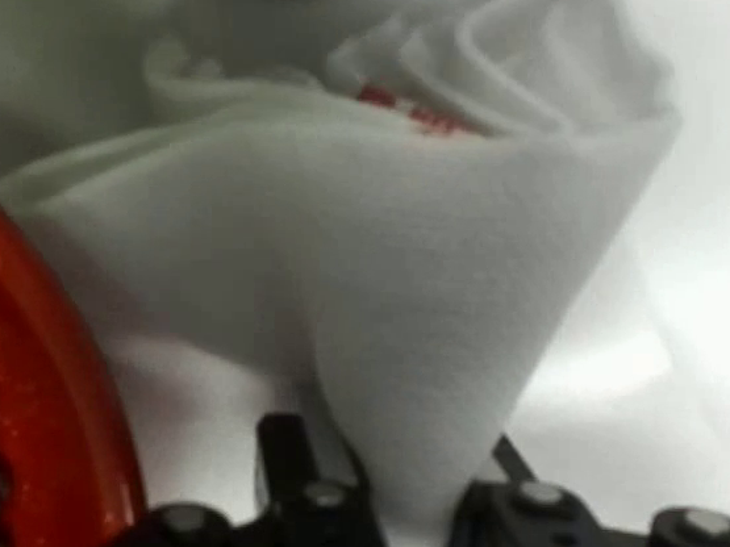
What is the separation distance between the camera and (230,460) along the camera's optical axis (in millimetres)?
195

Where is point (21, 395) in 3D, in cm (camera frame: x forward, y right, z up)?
(16.2, -6.0, -2.1)

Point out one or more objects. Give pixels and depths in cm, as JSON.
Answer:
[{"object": "towel", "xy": [414, 263], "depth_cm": 14.4}]

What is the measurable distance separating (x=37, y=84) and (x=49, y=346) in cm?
6.7

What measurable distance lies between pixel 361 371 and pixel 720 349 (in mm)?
97

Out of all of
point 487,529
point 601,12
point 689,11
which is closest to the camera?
point 487,529

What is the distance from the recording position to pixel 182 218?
0.501 feet

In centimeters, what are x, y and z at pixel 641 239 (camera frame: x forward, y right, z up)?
(20.4, 5.3, 0.6)

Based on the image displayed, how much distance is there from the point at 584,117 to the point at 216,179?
0.191ft

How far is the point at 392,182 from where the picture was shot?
14.1cm

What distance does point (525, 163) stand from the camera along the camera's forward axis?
14.2 cm

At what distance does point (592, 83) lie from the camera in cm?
16.4

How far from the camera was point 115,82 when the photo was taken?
17.8 cm

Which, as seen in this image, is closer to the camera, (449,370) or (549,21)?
(449,370)

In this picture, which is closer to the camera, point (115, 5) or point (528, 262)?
point (528, 262)

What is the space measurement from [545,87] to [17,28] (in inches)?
3.66

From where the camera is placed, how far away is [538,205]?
0.14 meters

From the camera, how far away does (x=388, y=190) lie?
142mm
